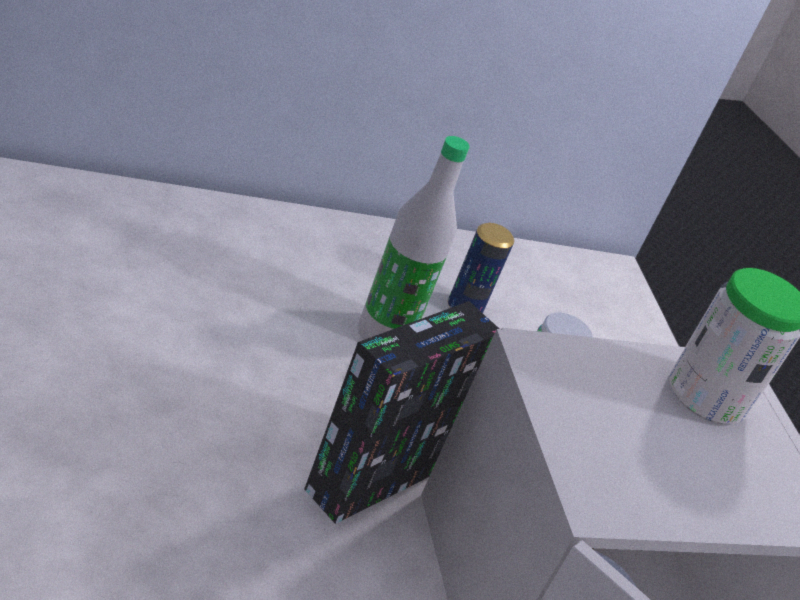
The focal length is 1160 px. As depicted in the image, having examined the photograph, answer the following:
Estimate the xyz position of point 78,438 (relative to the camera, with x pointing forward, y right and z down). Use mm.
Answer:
(1239, -344, 148)

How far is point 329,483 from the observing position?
124.0 centimetres

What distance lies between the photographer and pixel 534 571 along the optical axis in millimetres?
1038

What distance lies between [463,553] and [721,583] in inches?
11.65

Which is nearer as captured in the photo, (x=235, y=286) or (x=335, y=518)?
(x=335, y=518)

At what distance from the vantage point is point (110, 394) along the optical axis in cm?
130.2

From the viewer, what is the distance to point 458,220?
179.0cm

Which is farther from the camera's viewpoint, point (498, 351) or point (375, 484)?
point (375, 484)

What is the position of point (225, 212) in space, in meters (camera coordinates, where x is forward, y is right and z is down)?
(1.637, -0.247, -0.124)

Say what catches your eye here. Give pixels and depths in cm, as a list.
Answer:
- jar (738,346): 110.0 cm
- bottle (416,248): 140.4 cm

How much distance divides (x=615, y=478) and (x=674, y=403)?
151 mm

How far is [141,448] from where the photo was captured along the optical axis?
49.37 inches

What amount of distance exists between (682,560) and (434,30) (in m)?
0.761

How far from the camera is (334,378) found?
1.434 m

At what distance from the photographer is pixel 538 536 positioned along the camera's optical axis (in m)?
1.038

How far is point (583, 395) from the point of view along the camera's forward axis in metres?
1.131

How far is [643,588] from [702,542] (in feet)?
0.971

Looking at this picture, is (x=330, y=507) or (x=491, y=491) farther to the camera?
(x=330, y=507)
